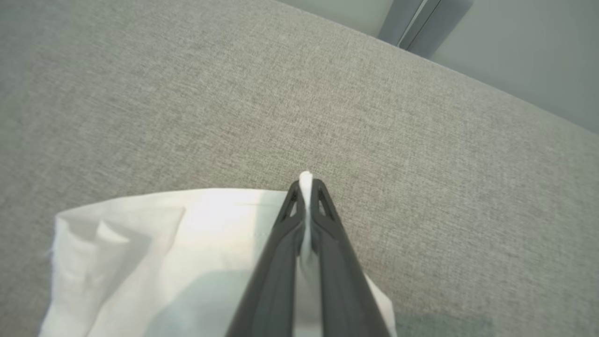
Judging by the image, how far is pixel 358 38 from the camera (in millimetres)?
153

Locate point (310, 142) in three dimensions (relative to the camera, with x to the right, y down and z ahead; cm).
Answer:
(0.6, -1.3, 12.0)

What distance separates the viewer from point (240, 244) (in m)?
0.100

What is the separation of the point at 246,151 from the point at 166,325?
0.079m

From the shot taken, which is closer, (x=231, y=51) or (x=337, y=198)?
(x=337, y=198)

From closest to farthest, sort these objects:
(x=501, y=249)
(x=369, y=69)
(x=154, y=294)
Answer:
(x=154, y=294) < (x=501, y=249) < (x=369, y=69)

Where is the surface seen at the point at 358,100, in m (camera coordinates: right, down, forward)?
(0.034, -0.040, 0.135)

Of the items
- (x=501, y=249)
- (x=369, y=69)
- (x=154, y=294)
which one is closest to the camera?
(x=154, y=294)

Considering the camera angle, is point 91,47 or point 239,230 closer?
point 239,230

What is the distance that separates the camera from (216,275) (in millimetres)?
96

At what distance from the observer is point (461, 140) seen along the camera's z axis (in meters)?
0.134

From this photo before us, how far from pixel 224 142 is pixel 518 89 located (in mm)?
549

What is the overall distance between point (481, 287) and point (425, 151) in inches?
2.81

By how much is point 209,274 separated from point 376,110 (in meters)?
0.119

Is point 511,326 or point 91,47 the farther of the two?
point 91,47

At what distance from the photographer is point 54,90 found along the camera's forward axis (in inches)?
4.54

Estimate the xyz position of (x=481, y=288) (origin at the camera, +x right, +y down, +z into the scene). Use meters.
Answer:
(0.087, 0.057, 0.107)

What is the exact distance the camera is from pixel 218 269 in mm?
97

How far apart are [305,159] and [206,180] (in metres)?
0.049

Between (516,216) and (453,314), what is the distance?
0.065 m

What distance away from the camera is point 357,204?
0.113m

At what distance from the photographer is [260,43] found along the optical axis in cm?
14.1

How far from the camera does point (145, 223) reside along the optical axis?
98 millimetres
